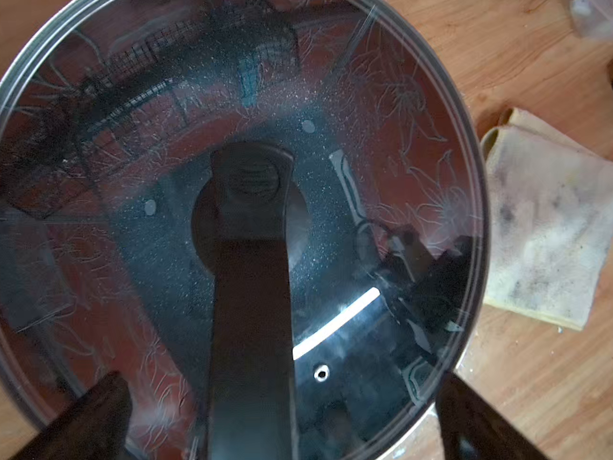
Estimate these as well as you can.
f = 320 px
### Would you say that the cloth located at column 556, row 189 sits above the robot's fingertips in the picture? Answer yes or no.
Yes.

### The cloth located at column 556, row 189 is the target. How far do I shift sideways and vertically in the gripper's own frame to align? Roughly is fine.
In the gripper's frame, pointing the fingers straight at the cloth located at column 556, row 189 calls for a shift of 26 cm to the right and 4 cm down.

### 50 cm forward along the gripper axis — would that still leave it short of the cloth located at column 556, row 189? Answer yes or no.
no

